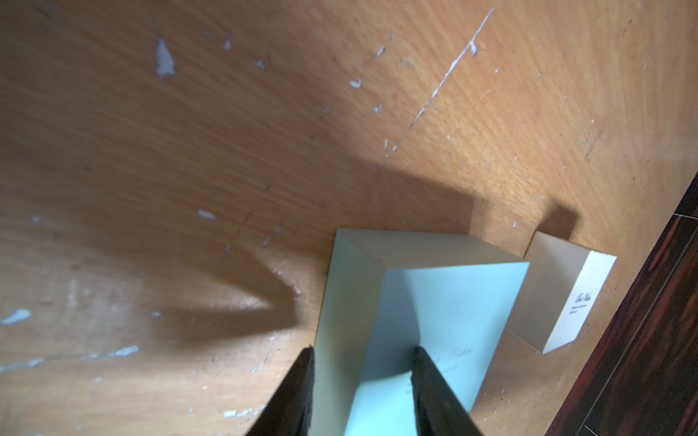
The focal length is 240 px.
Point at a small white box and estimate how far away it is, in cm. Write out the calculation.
Location: (567, 294)
Edges: (531, 346), (576, 244)
Apparent size = sqrt((576 - 531)**2 + (346 - 244)**2) = 111 px
Actual size ~ 8.1 cm
Depth = focal length * actual size / apparent size = 240 * 8.1 / 111 = 17.5 cm
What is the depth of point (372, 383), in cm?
8.6
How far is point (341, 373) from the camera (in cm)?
9.3
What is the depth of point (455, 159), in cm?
12.4
